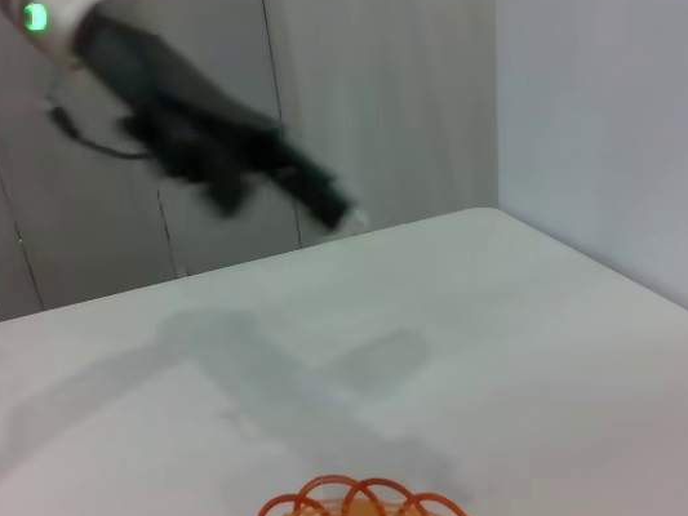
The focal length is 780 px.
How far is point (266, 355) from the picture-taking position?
0.635 meters

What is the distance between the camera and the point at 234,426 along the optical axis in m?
0.550

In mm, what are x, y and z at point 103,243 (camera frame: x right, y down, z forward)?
(-550, -34, 1791)

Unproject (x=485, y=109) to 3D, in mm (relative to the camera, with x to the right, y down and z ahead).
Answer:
(214, -225, 1193)

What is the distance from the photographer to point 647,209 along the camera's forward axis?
66.4 centimetres

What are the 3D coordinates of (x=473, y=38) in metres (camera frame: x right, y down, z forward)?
(0.189, -0.323, 1.164)

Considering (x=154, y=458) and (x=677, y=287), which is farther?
(x=677, y=287)

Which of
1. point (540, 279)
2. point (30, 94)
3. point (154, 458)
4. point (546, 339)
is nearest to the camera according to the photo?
point (154, 458)

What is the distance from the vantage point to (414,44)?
1.284 meters

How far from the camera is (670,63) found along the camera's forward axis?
600mm

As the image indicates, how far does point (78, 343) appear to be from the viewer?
0.679m

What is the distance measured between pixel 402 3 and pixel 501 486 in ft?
3.224

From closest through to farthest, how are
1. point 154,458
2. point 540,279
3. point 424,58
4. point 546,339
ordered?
point 154,458, point 546,339, point 540,279, point 424,58

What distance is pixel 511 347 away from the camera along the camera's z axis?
61.7 cm

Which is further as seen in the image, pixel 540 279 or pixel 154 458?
pixel 540 279

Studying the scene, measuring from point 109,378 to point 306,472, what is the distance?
0.687 ft

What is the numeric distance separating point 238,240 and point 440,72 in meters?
0.829

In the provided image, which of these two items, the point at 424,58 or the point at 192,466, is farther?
the point at 424,58

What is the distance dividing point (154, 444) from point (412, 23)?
92.5cm

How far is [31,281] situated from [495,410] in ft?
4.875

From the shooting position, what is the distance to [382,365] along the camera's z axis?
60.7 cm

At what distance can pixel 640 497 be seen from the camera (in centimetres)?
45.9

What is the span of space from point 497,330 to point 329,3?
1.024 m
